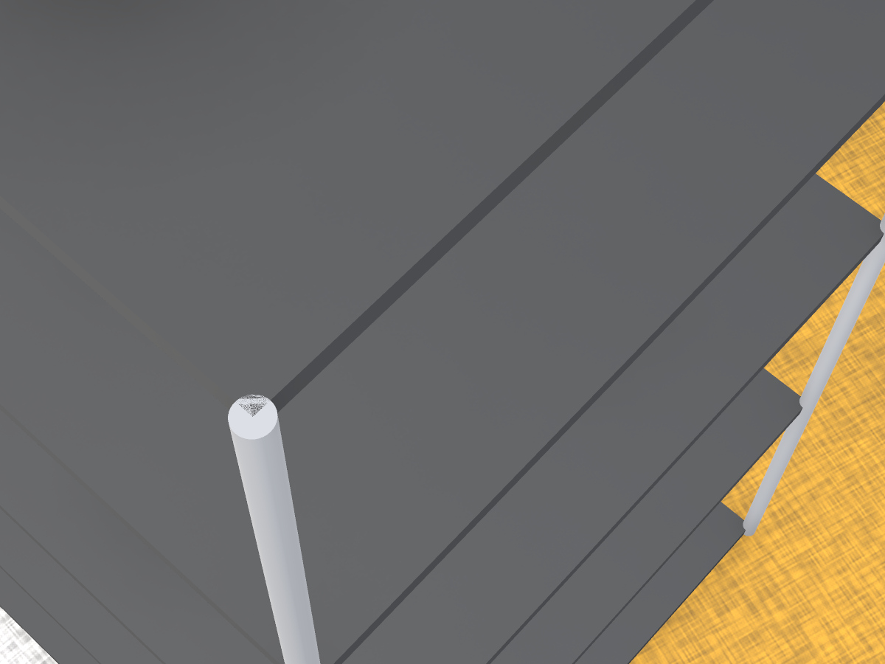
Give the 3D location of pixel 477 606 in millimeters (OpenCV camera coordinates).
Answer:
(12, 96, 606)

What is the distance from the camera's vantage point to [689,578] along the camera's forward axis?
0.95m

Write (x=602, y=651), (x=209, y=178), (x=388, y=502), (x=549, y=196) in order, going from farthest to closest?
1. (x=602, y=651)
2. (x=549, y=196)
3. (x=388, y=502)
4. (x=209, y=178)

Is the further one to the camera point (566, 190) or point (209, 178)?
point (566, 190)

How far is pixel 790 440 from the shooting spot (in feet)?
2.80

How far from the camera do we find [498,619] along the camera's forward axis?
23.78 inches

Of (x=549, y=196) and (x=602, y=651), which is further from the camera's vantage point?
(x=602, y=651)

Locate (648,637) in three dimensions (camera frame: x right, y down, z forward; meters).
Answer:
(0.111, 0.165, 0.935)

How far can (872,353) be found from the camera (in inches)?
40.36

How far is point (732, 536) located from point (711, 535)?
0.039 feet

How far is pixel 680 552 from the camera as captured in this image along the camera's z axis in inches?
37.71

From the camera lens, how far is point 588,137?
504mm

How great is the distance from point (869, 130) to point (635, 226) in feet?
2.14

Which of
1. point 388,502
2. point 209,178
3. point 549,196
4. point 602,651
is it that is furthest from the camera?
point 602,651

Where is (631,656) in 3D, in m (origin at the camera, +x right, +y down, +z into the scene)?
(0.101, 0.174, 0.930)

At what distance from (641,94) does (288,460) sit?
0.504ft

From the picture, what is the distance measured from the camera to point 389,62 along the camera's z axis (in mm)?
317

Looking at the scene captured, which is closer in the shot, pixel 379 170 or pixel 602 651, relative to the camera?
pixel 379 170

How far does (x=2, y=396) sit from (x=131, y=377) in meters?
0.03

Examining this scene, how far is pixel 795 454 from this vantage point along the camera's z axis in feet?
3.26

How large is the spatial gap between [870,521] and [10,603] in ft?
1.57

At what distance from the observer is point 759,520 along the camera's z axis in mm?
950

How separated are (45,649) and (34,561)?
164mm
